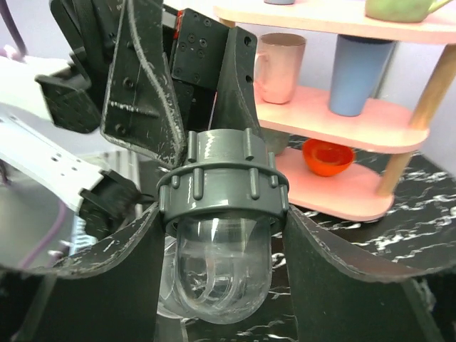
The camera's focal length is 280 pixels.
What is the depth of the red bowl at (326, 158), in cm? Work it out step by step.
True size ≈ 9.9 cm
Edges: (302, 154), (349, 164)
Size in the image = √((349 - 302)² + (164 - 154)²) = 48 px
Depth = focal length · true size / size in the image = 280 · 9.9 / 48 = 57.8 cm
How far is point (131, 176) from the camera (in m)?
0.664
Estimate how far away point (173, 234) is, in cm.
14.2
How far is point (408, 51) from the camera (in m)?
0.729
